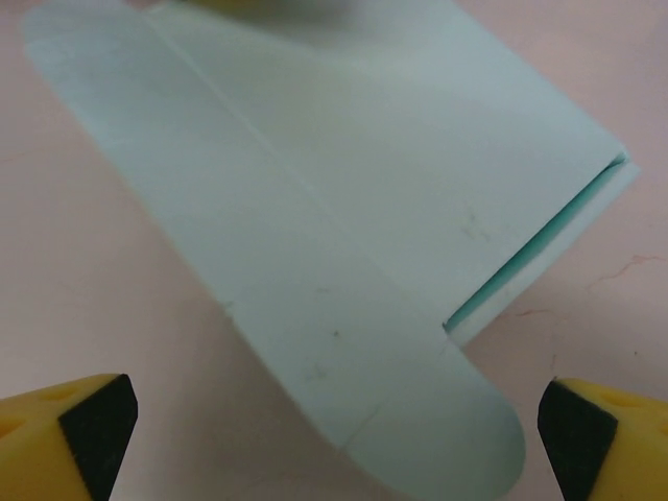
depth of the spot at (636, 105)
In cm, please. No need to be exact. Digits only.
21
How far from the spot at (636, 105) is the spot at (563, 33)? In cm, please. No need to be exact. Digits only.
5
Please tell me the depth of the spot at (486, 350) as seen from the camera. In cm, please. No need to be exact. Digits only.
16
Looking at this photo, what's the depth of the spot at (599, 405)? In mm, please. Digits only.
76
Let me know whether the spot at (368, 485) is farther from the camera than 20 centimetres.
no
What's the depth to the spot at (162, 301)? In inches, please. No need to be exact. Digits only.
6
